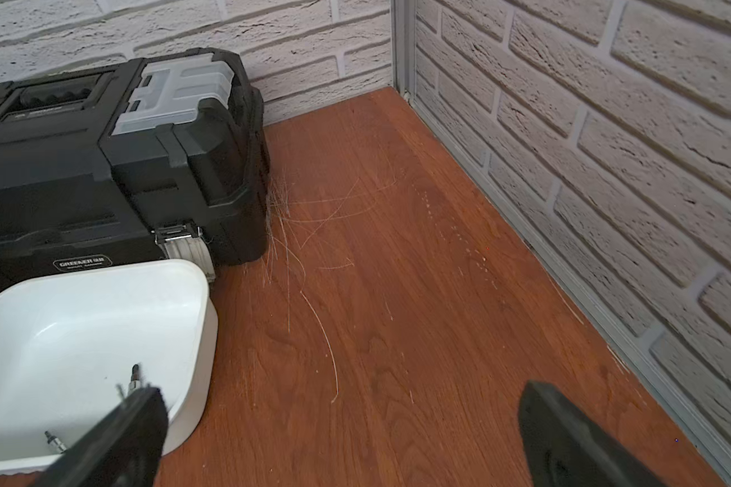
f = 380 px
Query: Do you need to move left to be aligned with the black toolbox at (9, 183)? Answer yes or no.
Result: Yes
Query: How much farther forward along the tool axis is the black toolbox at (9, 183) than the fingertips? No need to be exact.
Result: 0.24 meters
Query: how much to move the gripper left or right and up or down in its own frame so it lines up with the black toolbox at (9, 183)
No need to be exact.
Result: Left 0.31 meters, down 0.06 meters
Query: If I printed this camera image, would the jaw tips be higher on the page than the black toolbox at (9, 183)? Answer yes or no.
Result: No
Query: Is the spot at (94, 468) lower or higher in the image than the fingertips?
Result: Lower
